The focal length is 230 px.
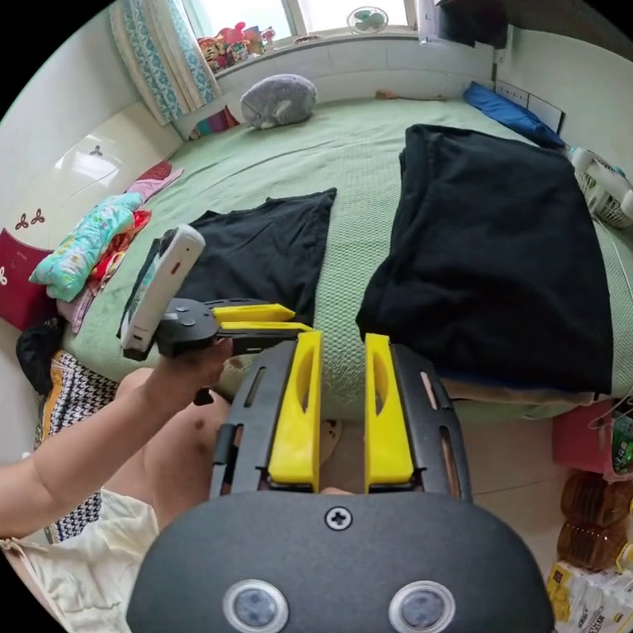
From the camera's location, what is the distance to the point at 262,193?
58.4 centimetres

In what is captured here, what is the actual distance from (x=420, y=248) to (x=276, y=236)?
327 mm

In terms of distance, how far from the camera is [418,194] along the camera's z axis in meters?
0.220

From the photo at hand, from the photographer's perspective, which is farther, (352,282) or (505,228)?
(352,282)

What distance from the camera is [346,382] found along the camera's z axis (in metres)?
0.308

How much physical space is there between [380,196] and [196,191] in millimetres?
717

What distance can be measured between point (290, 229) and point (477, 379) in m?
0.412

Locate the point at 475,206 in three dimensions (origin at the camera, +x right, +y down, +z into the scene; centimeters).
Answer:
(15.7, -11.8, 18.8)

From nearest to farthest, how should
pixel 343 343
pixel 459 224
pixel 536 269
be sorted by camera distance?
pixel 536 269, pixel 459 224, pixel 343 343

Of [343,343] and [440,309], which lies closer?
[440,309]

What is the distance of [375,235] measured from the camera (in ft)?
1.277

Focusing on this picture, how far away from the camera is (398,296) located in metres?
0.189

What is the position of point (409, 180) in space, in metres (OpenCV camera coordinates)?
(0.105, -0.166, 0.238)

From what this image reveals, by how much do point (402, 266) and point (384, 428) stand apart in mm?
163

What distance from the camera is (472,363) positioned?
165mm

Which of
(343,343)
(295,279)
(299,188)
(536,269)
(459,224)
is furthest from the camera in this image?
(299,188)

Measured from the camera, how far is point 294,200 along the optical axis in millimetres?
505

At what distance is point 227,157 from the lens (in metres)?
0.909

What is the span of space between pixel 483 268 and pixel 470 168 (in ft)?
0.465

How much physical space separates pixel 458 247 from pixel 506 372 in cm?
12.2

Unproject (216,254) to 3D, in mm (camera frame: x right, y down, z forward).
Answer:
(-225, -141, 493)

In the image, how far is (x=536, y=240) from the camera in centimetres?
15.2

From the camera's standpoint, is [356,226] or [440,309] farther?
[356,226]
